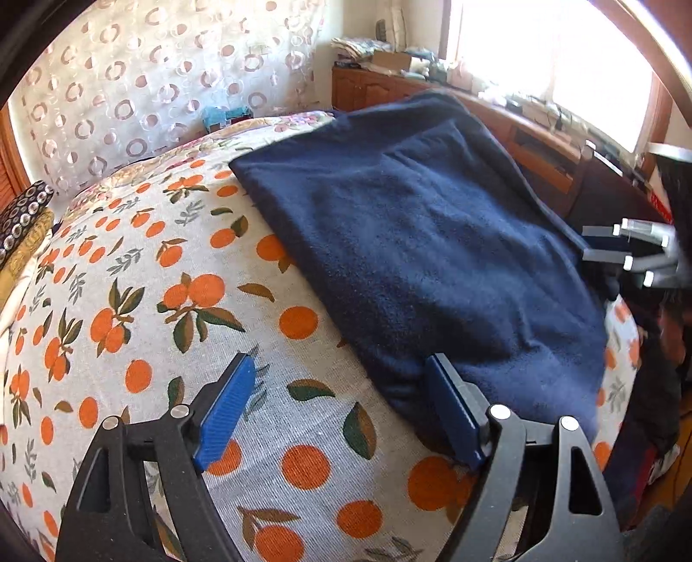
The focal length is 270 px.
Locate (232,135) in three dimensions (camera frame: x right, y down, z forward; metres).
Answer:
(-0.480, -0.696, 0.979)

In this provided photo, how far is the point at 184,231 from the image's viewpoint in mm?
185

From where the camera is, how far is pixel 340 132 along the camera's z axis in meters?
0.234

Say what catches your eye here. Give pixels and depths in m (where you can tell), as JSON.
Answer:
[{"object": "studded cushion", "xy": [20, 215]}, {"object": "dark navy garment", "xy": [423, 242], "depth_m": 0.152}, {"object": "patterned curtain", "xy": [152, 86]}]

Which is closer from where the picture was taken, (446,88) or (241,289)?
(241,289)

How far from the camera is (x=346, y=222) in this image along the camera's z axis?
0.162 m

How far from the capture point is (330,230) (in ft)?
0.526

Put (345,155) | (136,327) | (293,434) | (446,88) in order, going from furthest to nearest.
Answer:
(446,88)
(345,155)
(136,327)
(293,434)

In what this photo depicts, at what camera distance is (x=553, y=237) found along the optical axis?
164 millimetres

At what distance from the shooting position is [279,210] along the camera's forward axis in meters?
0.177

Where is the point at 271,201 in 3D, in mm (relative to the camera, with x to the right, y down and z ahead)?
(-50, -66, 184)

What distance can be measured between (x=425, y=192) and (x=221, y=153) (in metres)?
0.252

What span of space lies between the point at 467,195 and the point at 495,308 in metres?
0.107

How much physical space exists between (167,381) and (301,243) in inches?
4.37

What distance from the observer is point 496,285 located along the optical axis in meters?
0.137

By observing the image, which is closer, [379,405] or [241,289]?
[379,405]

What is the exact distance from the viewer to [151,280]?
154 mm

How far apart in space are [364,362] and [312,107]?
85.23 inches
